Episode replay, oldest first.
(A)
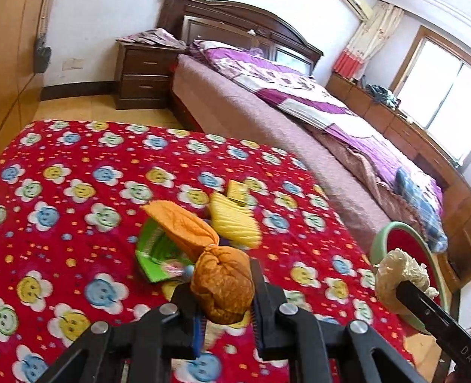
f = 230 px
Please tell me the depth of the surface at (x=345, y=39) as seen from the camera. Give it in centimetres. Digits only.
253.2
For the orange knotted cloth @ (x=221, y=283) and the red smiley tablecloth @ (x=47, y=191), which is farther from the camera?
red smiley tablecloth
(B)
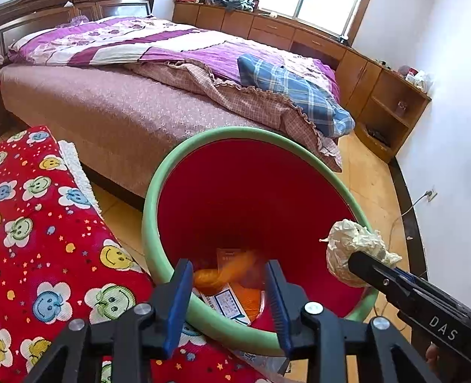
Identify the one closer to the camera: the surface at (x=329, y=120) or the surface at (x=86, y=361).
surface at (x=86, y=361)
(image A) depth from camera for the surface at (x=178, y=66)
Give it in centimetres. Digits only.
146.4
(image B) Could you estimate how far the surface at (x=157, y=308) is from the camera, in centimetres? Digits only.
7.5
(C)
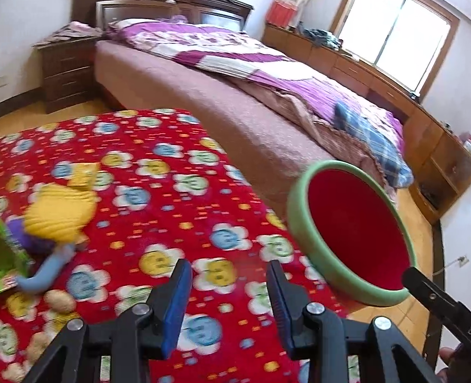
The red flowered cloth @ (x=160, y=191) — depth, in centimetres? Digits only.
25.5
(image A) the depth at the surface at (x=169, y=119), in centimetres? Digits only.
160.5
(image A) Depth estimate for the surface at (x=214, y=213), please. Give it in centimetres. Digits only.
22.3
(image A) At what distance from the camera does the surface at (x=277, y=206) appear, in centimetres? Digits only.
33.8
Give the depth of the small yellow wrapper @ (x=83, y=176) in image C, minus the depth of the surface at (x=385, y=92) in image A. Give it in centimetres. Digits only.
-220.6
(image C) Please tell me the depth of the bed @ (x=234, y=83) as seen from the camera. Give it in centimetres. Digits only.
93.0
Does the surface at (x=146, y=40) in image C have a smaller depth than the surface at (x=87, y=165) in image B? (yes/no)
No.
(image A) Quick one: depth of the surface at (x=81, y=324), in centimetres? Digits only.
13.2
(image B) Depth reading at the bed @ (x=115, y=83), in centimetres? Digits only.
64.6
